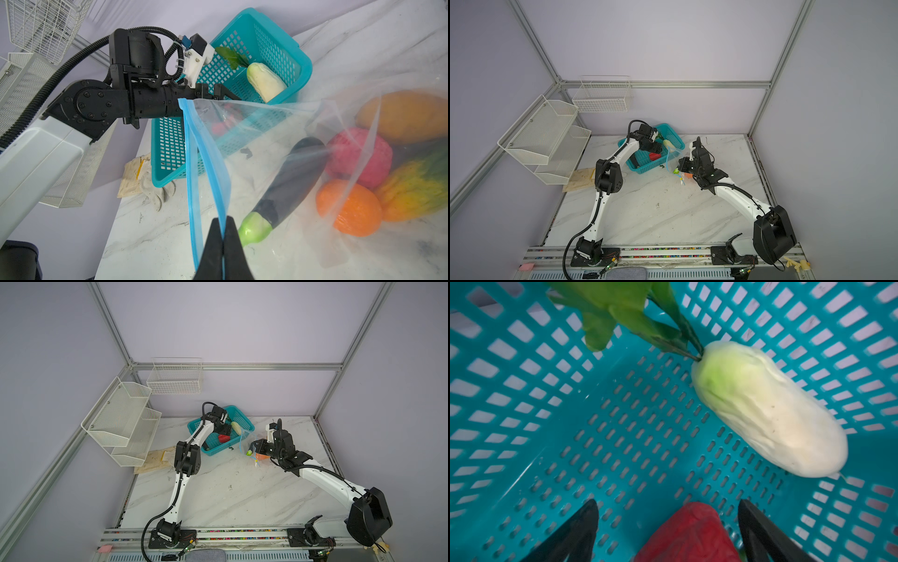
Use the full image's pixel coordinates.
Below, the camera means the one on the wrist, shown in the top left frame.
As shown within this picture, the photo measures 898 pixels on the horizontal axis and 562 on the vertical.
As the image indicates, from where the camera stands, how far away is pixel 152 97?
0.245 metres

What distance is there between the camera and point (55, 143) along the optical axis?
0.582 feet

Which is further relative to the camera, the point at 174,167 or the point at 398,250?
the point at 174,167

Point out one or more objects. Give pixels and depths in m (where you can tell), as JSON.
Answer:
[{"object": "yellow-orange mango", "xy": [407, 116]}, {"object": "marble counter", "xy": [157, 230], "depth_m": 0.423}, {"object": "dark eggplant", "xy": [291, 177]}]

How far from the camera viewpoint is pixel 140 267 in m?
0.414

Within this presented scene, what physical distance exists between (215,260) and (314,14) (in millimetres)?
473

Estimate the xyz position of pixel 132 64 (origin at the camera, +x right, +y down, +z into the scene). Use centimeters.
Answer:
(-12.7, -9.4, 22.3)

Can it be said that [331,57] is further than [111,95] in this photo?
Yes

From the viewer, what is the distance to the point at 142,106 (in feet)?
0.773

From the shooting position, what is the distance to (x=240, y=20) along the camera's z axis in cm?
35.8

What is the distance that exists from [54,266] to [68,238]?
0.240ft

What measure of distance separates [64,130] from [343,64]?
43.5 cm

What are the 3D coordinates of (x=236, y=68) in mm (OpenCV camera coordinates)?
(41, -173, 430)

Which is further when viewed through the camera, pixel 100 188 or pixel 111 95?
pixel 100 188

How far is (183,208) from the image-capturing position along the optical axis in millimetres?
396

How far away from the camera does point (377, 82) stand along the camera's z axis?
0.803 feet

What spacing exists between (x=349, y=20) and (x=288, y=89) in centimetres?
24.1

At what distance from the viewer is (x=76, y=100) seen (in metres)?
0.181
